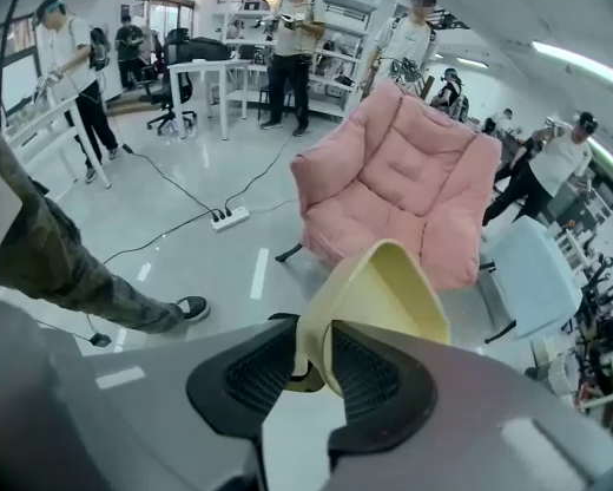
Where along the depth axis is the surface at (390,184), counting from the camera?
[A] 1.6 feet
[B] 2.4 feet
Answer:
B
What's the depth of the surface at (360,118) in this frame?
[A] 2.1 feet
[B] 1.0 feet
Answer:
A
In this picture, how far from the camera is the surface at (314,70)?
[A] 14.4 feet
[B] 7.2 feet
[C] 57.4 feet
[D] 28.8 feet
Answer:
B
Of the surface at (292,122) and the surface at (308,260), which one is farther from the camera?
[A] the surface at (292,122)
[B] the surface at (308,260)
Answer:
A
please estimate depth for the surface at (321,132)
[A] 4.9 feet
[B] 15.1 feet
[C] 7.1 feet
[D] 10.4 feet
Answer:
C
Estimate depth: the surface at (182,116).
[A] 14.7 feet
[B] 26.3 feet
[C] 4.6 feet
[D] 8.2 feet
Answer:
C
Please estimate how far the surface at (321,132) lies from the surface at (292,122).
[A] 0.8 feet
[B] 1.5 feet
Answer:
B
